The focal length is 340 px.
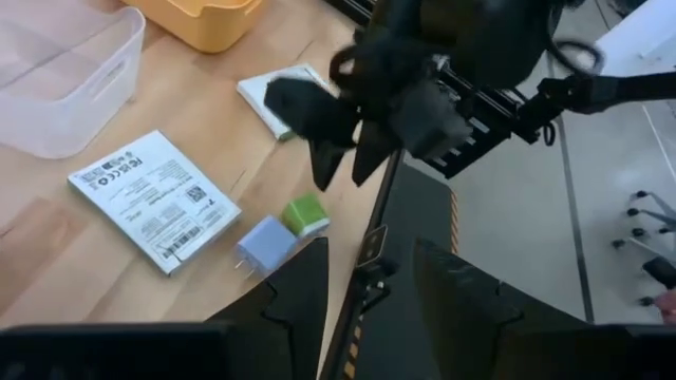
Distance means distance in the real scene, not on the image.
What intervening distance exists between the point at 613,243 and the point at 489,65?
9.901ft

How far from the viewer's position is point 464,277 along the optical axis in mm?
77

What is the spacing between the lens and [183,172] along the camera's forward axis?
309 mm

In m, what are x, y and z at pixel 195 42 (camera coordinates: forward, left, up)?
(0.408, 0.174, 0.181)

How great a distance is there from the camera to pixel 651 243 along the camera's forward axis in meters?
2.636

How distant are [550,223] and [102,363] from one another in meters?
2.639

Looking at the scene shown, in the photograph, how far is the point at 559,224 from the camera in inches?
90.23

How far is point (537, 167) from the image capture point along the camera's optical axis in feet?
8.275

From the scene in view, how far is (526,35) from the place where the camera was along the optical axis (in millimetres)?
200

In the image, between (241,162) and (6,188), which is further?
(241,162)

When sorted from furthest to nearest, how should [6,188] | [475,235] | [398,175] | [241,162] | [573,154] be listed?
[573,154], [475,235], [398,175], [241,162], [6,188]

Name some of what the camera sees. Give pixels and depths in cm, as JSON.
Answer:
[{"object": "white printed packet", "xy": [156, 198], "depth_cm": 28.7}]

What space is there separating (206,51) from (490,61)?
0.350m

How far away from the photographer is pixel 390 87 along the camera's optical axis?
0.873 ft

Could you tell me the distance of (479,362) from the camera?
0.066 metres

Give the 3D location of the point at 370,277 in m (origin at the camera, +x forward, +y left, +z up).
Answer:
(0.345, -0.029, -0.084)

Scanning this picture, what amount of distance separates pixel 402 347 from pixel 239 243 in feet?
0.666

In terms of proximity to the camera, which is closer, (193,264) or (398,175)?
(193,264)
